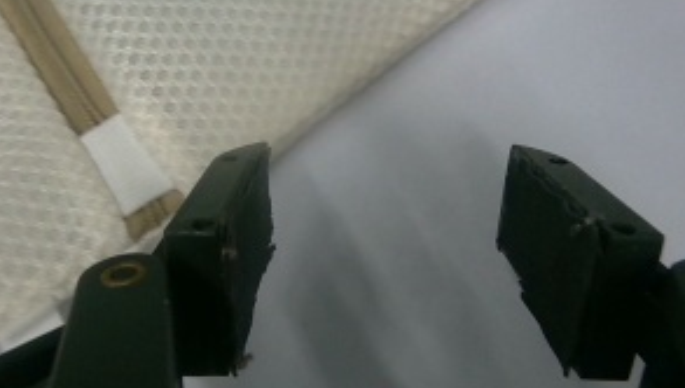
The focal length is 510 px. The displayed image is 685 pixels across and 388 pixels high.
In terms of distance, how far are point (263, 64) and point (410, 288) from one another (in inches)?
2.73

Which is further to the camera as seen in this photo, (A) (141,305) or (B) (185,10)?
(B) (185,10)

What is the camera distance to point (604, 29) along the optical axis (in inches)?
5.94

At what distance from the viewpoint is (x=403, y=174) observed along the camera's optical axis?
134 mm

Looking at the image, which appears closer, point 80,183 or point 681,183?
point 80,183

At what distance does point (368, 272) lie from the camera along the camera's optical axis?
12.6cm

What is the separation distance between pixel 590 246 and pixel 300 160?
76 millimetres

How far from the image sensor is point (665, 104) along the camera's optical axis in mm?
146

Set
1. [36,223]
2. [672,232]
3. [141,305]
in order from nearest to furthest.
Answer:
[141,305], [36,223], [672,232]

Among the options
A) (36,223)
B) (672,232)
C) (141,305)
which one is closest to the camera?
(141,305)

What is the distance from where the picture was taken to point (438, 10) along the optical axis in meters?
0.143

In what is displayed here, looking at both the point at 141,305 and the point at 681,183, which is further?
the point at 681,183

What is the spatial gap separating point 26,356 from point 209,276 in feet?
0.078

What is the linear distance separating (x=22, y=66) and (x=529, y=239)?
12.9cm

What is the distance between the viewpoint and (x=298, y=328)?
0.121m

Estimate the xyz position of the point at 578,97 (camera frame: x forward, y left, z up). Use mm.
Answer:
(144, -68, 28)

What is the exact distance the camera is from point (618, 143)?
0.465ft

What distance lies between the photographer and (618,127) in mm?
143

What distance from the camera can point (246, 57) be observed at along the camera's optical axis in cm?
13.3

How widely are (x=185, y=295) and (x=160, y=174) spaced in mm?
57

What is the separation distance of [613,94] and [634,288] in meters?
0.093

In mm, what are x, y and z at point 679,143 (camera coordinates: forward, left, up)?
(143, -95, 14)

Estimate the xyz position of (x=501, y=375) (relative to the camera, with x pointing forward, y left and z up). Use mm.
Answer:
(123, -38, -43)
